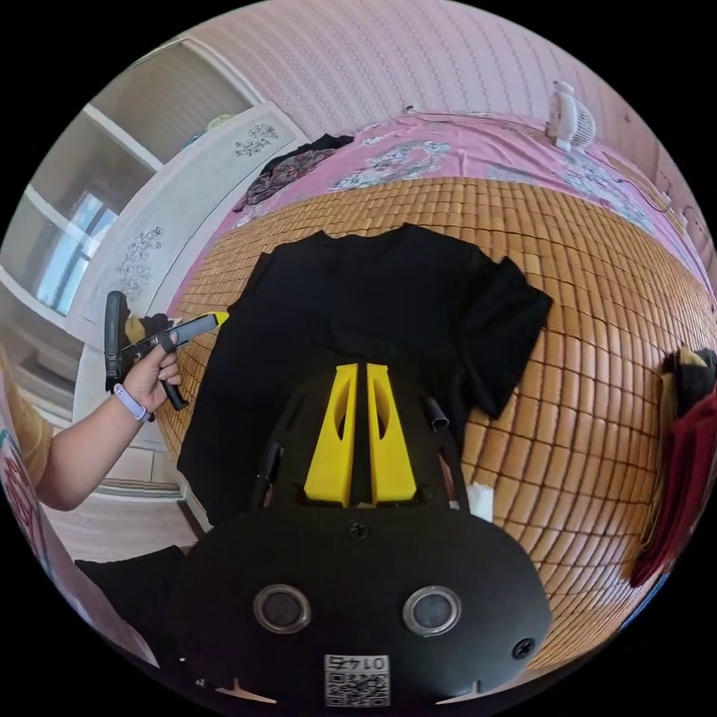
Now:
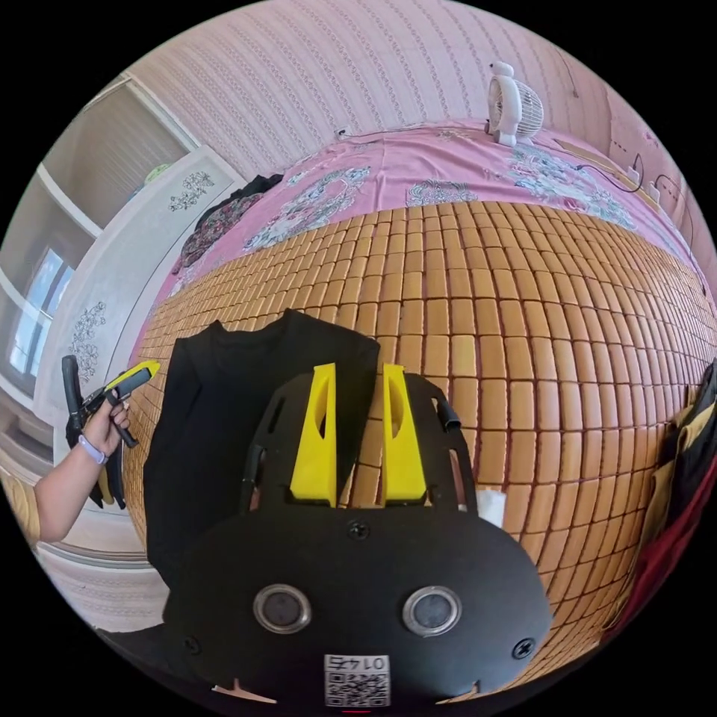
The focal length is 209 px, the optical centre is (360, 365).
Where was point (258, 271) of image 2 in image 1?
[355, 203]
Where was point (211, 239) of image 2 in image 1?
[284, 181]
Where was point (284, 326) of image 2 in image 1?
[398, 234]
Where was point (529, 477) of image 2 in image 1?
[576, 336]
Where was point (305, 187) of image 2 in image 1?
[384, 149]
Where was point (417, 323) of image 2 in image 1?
[501, 244]
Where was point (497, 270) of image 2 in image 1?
[549, 228]
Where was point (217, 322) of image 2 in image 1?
[317, 234]
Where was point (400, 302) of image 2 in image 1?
[489, 232]
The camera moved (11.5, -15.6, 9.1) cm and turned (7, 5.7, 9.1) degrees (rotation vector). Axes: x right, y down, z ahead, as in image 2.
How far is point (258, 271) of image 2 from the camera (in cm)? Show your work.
Match in image 1: (355, 203)
Lens distortion: too large to triangulate
Depth: about 43.0 cm
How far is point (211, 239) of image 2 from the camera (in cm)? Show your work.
Match in image 1: (284, 181)
Lens distortion: too large to triangulate
Depth: about 77.8 cm
